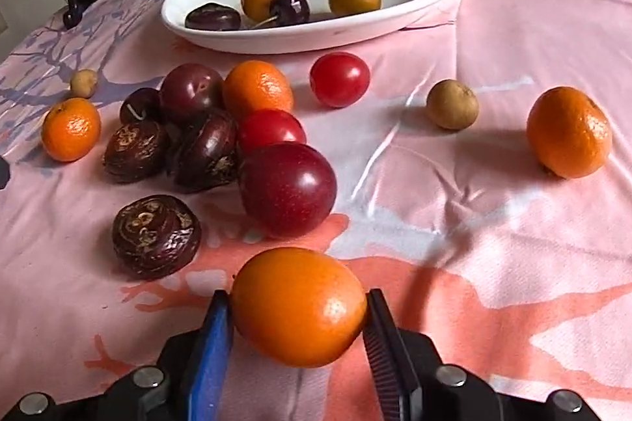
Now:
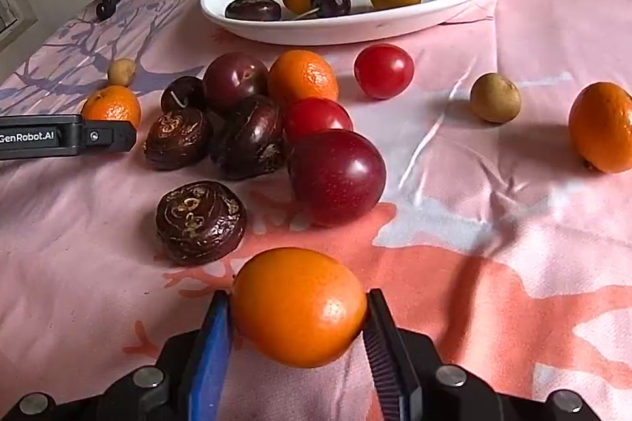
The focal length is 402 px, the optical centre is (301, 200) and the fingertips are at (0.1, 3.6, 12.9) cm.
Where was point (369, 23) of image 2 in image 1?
[326, 30]
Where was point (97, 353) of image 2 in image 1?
[59, 367]
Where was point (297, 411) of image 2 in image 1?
out of view
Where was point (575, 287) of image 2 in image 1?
[532, 296]
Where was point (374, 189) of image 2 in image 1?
[324, 202]
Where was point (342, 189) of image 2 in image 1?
[291, 203]
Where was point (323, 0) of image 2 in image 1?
[281, 8]
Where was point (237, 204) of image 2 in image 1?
[190, 218]
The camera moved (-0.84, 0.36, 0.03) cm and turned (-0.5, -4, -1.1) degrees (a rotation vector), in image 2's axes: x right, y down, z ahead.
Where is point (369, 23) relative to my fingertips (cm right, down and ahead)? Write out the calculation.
In image 1: (326, 30)
Lens distortion: too large to triangulate
Depth by eye ≈ 21.4 cm
Right of the camera ≈ 3.9 cm
Down from the camera ≈ -10.3 cm
Offset = (right, down, depth) − fingertips = (3.9, -10.3, 21.4) − (0.1, 3.6, 12.9) = (3.8, -13.9, 8.5) cm
Between the fingers? no
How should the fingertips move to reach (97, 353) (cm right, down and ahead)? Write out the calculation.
In image 1: (59, 367)
Lens distortion: too large to triangulate
Depth by eye ≈ 14.8 cm
Right of the camera ≈ -8.8 cm
Down from the camera ≈ 6.6 cm
Offset = (right, down, depth) − fingertips = (-8.8, 6.6, 14.8) − (0.1, 3.6, 12.9) = (-8.9, 3.0, 1.9) cm
Between the fingers? no
